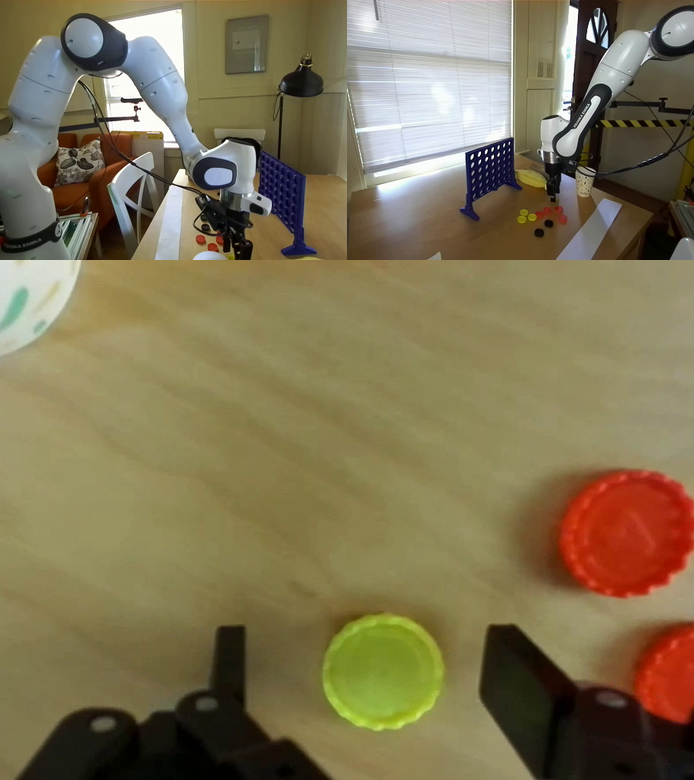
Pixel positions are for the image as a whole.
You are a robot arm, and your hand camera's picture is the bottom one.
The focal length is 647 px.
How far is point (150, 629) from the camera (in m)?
0.18
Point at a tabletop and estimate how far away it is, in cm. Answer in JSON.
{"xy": [79, 525], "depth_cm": 16.9}
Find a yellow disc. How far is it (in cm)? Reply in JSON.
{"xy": [384, 672], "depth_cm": 17.2}
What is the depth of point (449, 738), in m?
0.18
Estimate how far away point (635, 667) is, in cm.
17.2
